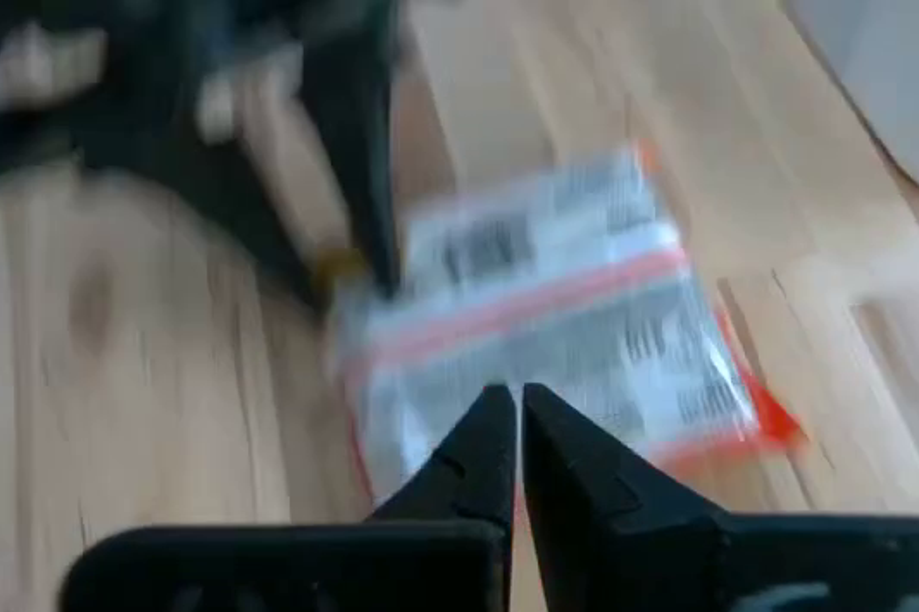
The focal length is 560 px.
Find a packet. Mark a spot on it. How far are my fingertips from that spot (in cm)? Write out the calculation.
Where the fingertips would meet: pixel (520, 406), depth ≈ 10.9 cm
Packet: pixel (559, 328), depth ≈ 18.1 cm
Forward = object depth - fingertip depth = 18.1 - 10.9 = 7.2 cm
Right of the fingertips ≈ 2.0 cm
Down from the fingertips ≈ -1.3 cm
Straight-line distance = √(forward² + right² + down²) = √(7.2² + 2.0² + (-1.3)²) = 7.6 cm
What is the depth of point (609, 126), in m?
0.243
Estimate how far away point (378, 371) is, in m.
0.180
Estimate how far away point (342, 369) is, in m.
0.196
